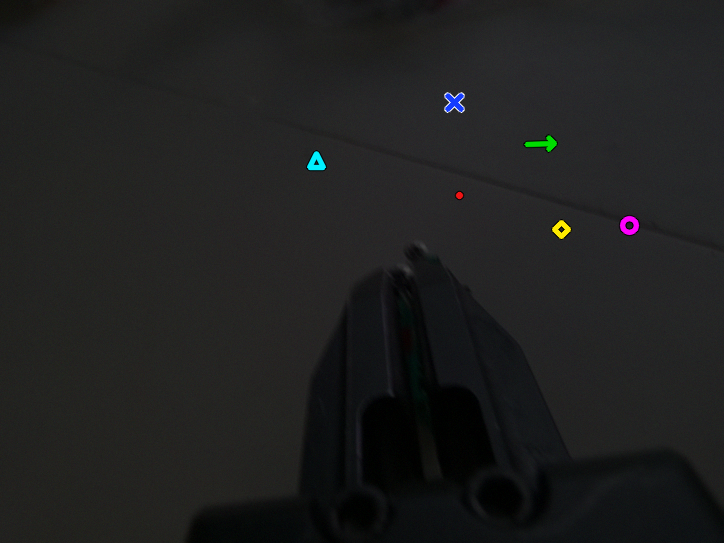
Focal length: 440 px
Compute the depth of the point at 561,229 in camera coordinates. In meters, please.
0.132 m.
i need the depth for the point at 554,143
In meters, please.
0.153 m.
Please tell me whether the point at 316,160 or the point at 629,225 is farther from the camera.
The point at 316,160.
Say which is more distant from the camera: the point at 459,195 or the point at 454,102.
The point at 454,102.
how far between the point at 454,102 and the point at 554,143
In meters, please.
0.043 m.
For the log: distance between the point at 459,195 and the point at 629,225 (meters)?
0.051 m.
